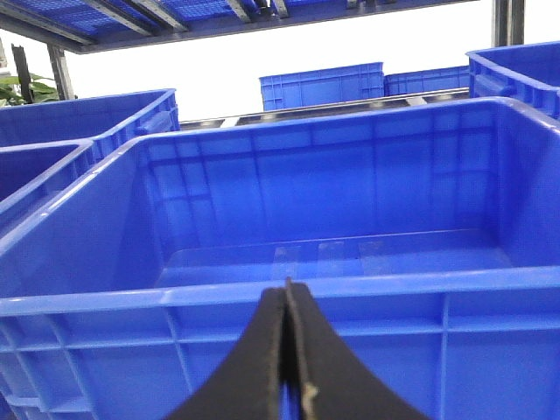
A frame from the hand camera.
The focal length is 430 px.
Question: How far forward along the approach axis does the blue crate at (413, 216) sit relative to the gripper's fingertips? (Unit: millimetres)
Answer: Around 373 mm to go.

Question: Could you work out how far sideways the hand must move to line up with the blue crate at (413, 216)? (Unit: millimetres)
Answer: About 160 mm right.

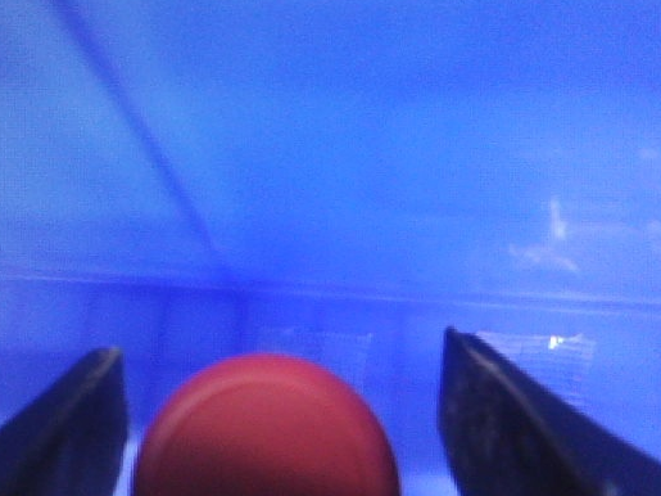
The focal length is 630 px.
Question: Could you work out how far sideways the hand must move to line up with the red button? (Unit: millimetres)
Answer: About 3 mm left.

